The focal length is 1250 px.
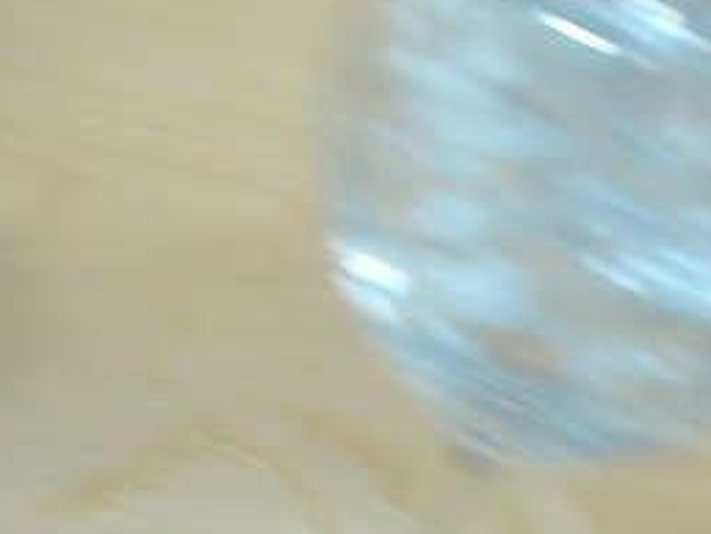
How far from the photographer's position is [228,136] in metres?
0.413

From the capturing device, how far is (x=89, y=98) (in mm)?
404

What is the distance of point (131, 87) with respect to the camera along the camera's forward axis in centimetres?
41.7

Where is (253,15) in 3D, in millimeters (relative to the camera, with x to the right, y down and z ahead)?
(-40, -99, 487)

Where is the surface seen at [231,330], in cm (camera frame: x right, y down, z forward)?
(-3.3, 1.7, 33.8)

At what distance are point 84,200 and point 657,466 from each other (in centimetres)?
17.7

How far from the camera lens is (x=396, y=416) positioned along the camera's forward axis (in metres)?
0.332

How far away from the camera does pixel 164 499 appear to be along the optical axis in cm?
28.7

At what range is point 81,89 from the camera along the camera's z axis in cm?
40.6

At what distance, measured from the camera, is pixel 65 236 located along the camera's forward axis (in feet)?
1.135

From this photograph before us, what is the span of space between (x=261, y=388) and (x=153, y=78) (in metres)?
0.146

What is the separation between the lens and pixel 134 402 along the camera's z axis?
30.7 centimetres

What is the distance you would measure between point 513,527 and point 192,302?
103 mm

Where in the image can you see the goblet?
(657, 153)
